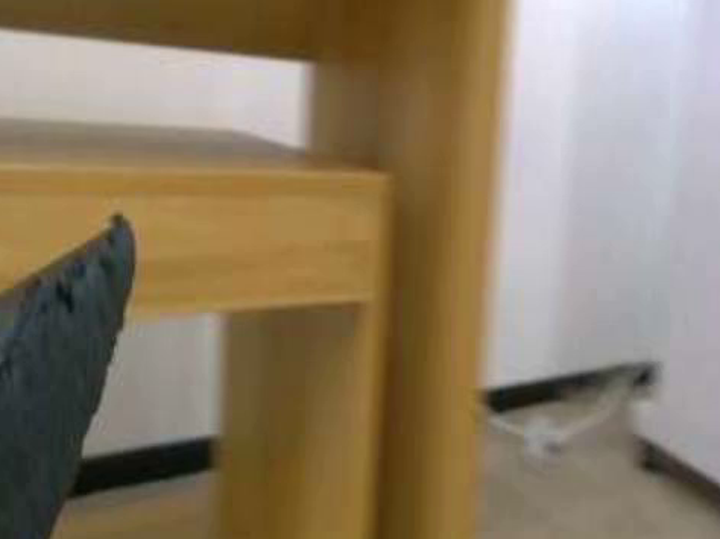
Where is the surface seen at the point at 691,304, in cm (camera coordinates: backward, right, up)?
(-133.6, 61.0, -4.8)

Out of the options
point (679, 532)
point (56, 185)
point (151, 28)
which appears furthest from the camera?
point (679, 532)

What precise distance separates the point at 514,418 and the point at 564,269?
0.293 meters

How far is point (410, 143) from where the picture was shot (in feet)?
2.524

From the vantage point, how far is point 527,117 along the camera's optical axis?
1605 mm

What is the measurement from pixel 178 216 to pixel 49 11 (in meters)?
0.288

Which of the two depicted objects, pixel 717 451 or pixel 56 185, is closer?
pixel 56 185

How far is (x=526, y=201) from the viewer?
1645mm

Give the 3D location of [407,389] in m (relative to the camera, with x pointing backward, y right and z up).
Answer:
(-0.792, 0.052, -0.096)

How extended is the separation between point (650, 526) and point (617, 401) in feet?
1.779

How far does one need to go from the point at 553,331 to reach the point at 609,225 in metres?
0.248

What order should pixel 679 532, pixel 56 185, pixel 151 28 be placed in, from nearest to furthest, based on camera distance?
1. pixel 56 185
2. pixel 151 28
3. pixel 679 532

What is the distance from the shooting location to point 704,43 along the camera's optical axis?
1.263 meters

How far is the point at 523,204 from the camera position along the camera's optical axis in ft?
5.388

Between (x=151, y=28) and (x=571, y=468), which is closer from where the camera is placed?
(x=151, y=28)

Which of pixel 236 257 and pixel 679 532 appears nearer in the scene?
pixel 236 257

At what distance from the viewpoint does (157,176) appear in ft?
1.946

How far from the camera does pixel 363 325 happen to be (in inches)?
27.98

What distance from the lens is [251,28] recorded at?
87.4 centimetres

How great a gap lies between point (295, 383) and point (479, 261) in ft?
0.787

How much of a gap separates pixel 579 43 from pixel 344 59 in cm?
95.2

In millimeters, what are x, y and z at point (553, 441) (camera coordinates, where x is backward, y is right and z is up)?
(-1574, 416, -276)

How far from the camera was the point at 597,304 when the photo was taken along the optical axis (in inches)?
71.55
